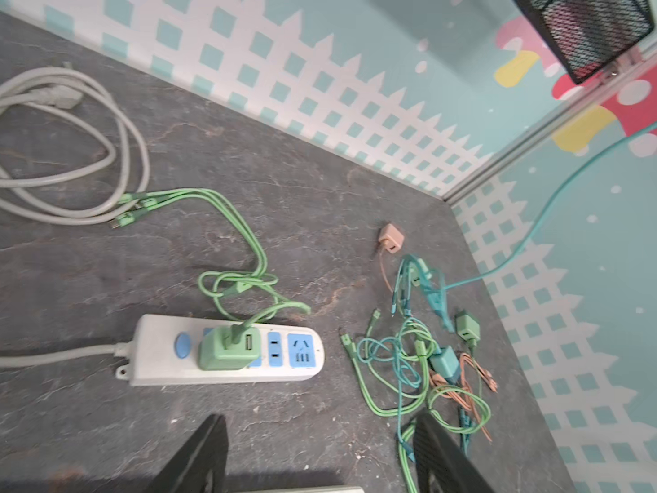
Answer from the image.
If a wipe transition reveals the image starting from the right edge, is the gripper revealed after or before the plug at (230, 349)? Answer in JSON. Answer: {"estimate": "before"}
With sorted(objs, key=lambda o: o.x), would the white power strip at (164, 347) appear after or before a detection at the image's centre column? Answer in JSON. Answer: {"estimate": "before"}
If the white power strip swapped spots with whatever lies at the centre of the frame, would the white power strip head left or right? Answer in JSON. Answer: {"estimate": "right"}
